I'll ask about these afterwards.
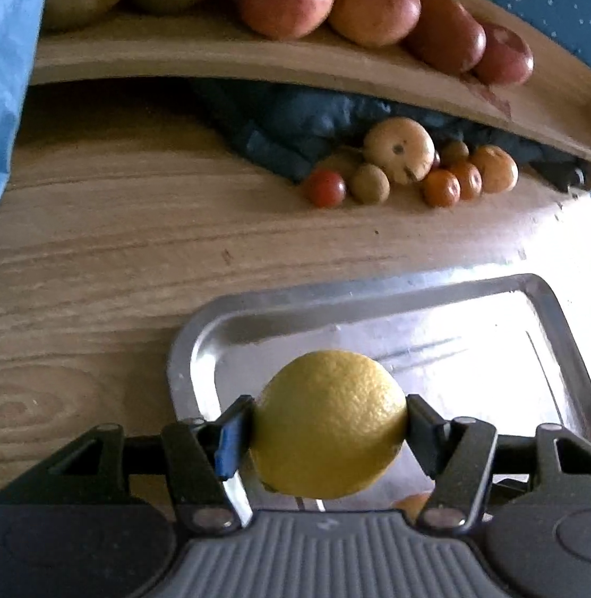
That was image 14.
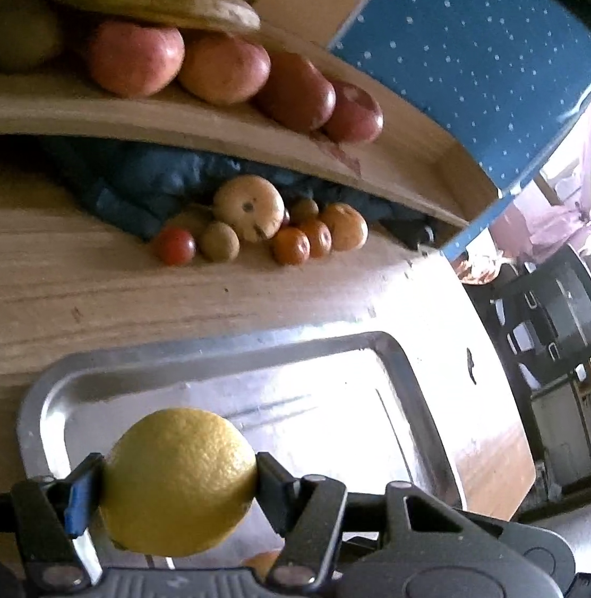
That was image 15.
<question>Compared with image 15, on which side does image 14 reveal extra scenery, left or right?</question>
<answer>left</answer>
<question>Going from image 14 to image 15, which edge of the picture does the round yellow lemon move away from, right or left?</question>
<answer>right</answer>
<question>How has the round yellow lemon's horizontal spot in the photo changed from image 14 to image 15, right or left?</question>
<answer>left</answer>
